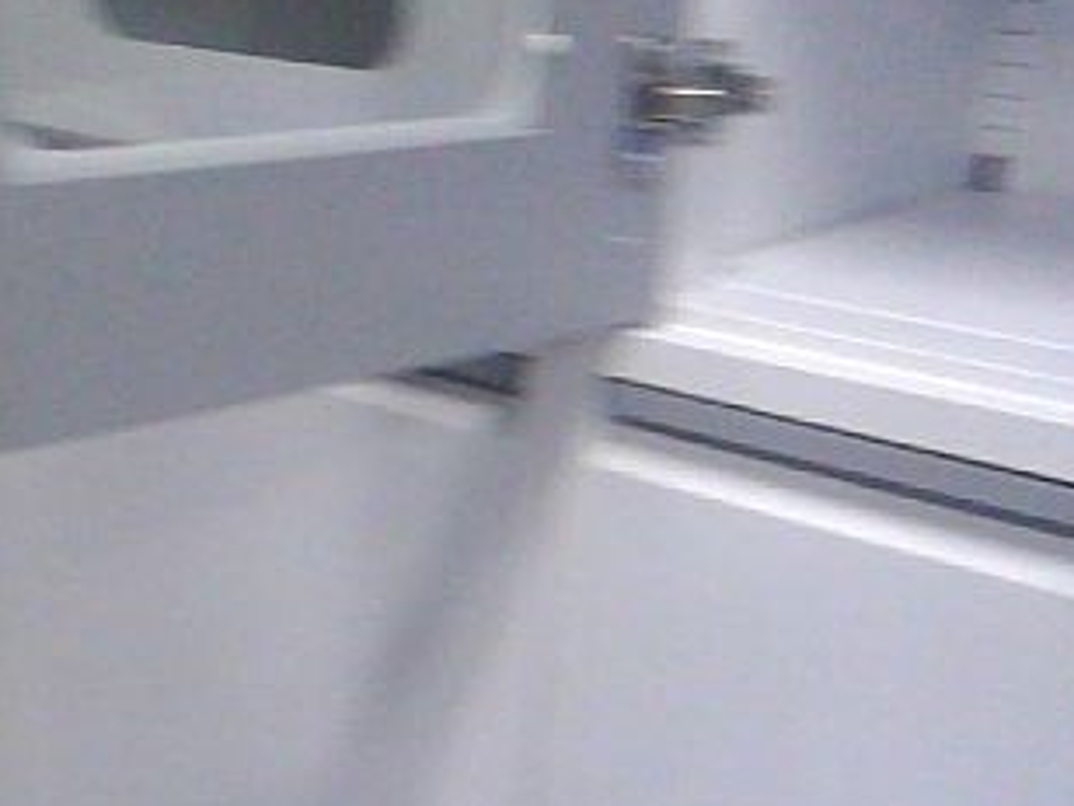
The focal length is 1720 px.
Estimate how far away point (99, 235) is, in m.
0.597
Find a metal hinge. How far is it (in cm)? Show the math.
Location: (688, 88)
Endpoints: (696, 139), (700, 42)
Size in pixels = sqrt((700 - 696)^2 + (139 - 42)^2) = 97 px
True size: about 4.4 cm
Depth = focal length * true size / size in pixels = 1720 * 4.4 / 97 = 78.0 cm
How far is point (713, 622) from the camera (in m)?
0.826
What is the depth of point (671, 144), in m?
0.824
